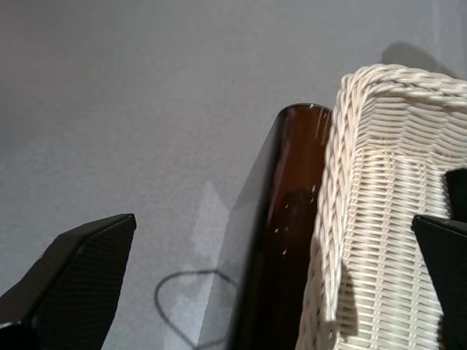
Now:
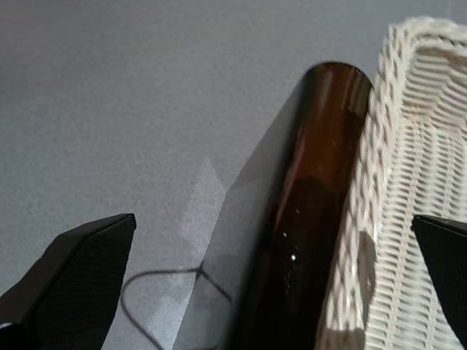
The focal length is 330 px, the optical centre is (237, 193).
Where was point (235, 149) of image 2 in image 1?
[234, 170]
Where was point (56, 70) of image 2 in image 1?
[60, 111]
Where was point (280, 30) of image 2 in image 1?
[269, 49]
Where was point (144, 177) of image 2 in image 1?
[150, 206]
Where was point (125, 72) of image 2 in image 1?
[124, 106]
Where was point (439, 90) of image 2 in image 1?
[403, 124]
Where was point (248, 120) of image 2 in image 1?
[245, 141]
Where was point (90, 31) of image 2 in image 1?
[88, 70]
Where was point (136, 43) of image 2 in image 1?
[132, 77]
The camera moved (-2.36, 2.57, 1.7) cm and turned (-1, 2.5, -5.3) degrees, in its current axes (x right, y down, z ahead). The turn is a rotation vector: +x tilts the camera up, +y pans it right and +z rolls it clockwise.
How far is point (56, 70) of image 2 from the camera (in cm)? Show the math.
Match in image 1: (60, 111)
Lens distortion: small
Without the rotation = (60, 111) rotated by (1, -2.5, 5.3) degrees = (49, 86)
Disparity in y = 86 − 70 = 16 px
Pixels from centre = 86 − 193 = -107 px
Depth = (focal length × move down − pixels from centre × move ahead) / disparity = (330 × 2.57 − (-107) × 1.7) / 16 = (848.1 − (-181.9)) / 16 = 1030 / 16 = 64.4 cm
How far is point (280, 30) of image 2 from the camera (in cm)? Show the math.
Match in image 1: (269, 49)
Lens distortion: small
Without the rotation = (269, 49) rotated by (1, -2.5, 5.3) degrees = (268, 46)
Disparity in y = 46 − 30 = 16 px
Pixels from centre = 46 − 193 = -147 px
Depth = (focal length × move down − pixels from centre × move ahead) / disparity = (330 × 2.57 − (-147) × 1.7) / 16 = (848.1 − (-249.9)) / 16 = 1098 / 16 = 68.6 cm
